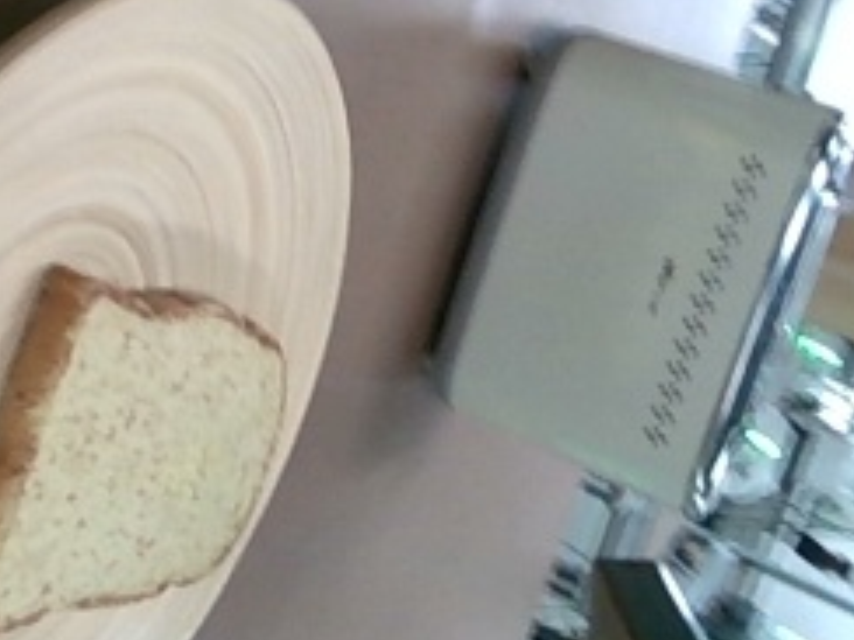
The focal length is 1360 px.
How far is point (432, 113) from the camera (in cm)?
68.7
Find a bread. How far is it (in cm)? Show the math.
Location: (117, 477)
Opposite edges: (70, 607), (186, 295)
Size in the image = √((186 − 70)² + (607 − 295)²) = 333 px
True size ≈ 11.1 cm
Distance = focal length × true size / size in the image = 1360 × 11.1 / 333 = 45.3 cm
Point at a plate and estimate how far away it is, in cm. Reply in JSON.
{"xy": [159, 134], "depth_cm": 43.8}
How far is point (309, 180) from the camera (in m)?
0.52
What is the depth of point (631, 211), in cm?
74.4
